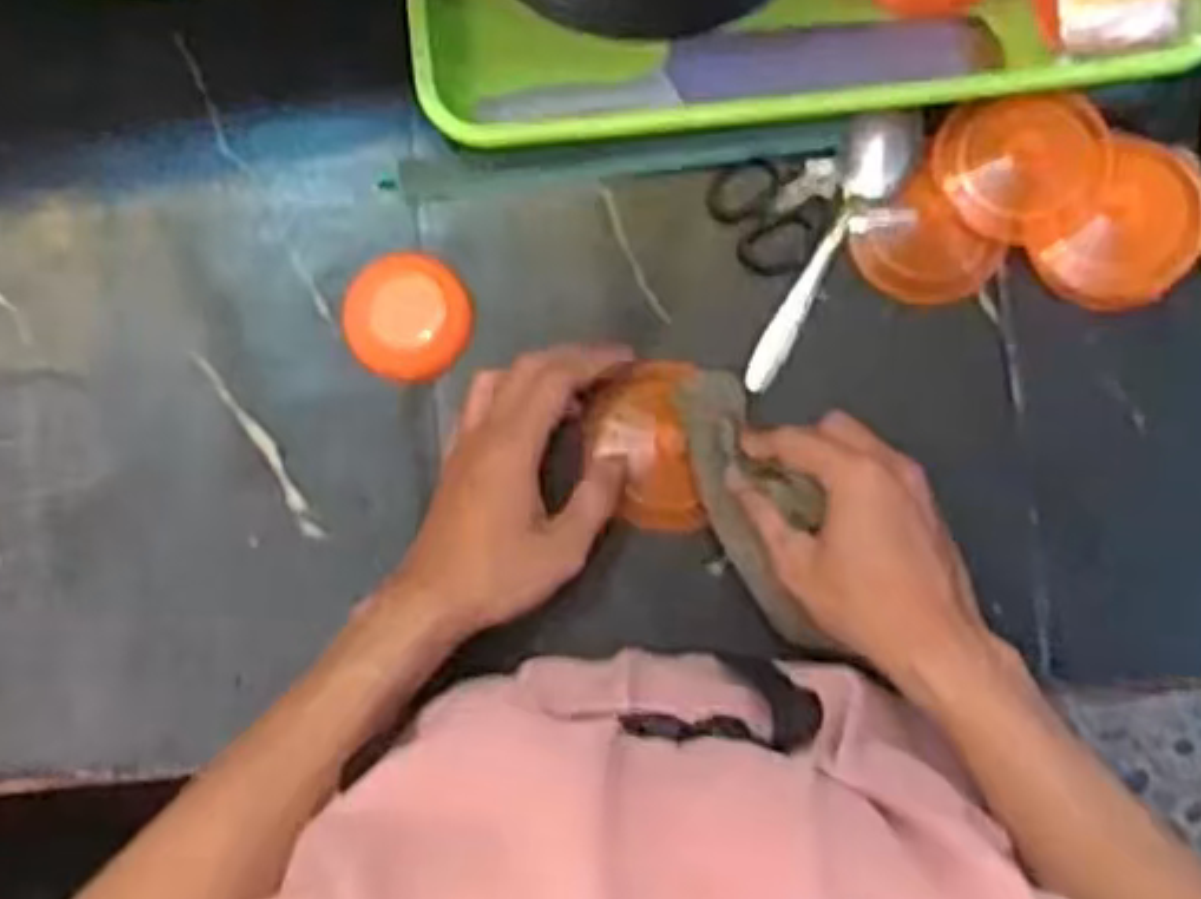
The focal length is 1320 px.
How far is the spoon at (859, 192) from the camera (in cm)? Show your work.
Opposite edges: (884, 112), (761, 393)
True span parallel to the image plane ≈ 15.8 cm
Span in pixels = √((884 − 761)² + (393 − 112)²) = 307 px
Depth = focal length × true span / span in pixels = 1320 × 15.8 / 307 = 67.9 cm
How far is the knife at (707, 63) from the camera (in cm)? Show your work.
Opposite edges: (483, 100), (1001, 50)
True span parallel to the image plane ≈ 27.0 cm
Span in pixels = √((1001 − 483)² + (100 − 50)²) = 520 px
Depth = focal length × true span / span in pixels = 1320 × 27.0 / 520 = 68.5 cm
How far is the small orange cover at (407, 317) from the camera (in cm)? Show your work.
Opposite edges: (340, 317), (474, 317)
True span parallel to the image plane ≈ 7.0 cm
Span in pixels = 474 − 340 = 134 px
Depth = focal length × true span / span in pixels = 1320 × 7.0 / 134 = 69.0 cm
